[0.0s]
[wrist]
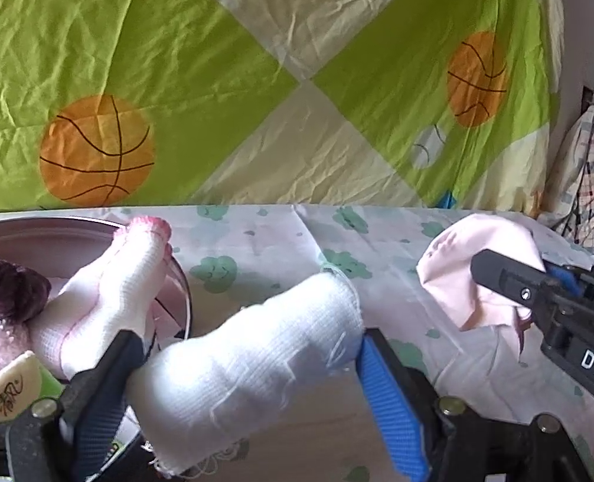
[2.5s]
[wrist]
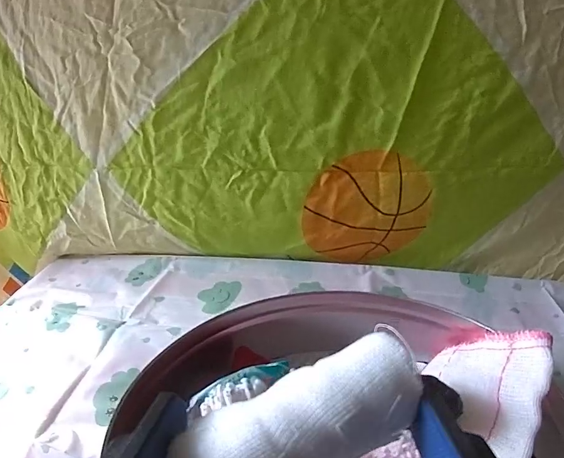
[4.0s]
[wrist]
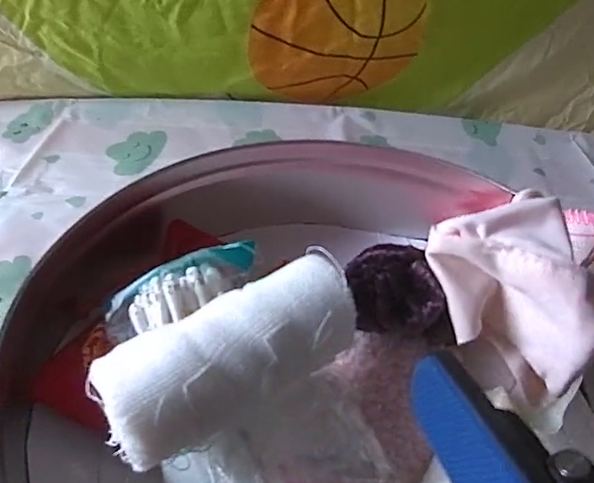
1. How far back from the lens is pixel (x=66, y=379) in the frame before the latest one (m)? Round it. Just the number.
0.28
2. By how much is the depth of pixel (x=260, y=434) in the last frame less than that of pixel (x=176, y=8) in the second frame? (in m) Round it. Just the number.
0.20
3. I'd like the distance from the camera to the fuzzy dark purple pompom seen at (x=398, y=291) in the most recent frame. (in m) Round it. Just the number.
0.17
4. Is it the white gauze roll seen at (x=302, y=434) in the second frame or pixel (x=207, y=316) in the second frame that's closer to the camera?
white gauze roll seen at (x=302, y=434) in the second frame
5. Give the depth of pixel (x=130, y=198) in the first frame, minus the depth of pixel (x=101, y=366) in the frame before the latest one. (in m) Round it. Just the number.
0.12
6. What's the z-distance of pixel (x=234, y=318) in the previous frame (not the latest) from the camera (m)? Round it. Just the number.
0.27
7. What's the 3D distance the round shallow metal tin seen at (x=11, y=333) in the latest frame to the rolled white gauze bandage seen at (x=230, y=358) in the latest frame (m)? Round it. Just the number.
0.09
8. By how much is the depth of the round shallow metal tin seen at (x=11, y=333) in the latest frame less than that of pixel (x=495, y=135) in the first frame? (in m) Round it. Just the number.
0.37
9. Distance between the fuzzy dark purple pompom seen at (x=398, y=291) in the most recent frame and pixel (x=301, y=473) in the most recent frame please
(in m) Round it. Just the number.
0.07
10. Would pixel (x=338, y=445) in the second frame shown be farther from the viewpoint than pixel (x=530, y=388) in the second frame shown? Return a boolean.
False
